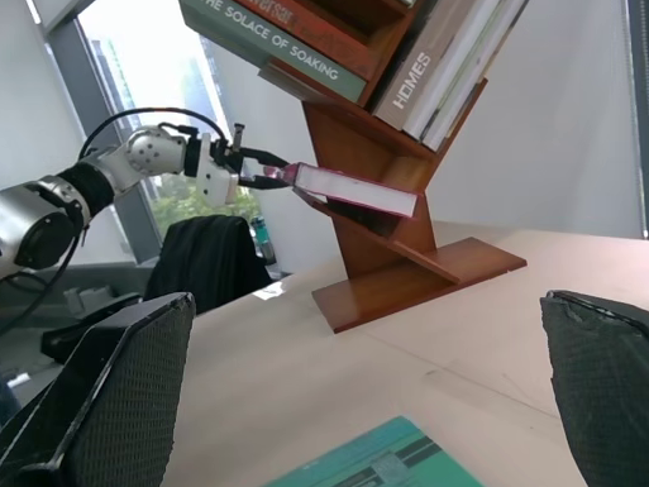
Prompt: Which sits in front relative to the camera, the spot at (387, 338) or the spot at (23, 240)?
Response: the spot at (23, 240)

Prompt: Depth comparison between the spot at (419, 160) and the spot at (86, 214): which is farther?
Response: the spot at (419, 160)

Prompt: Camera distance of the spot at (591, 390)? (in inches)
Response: 3 in

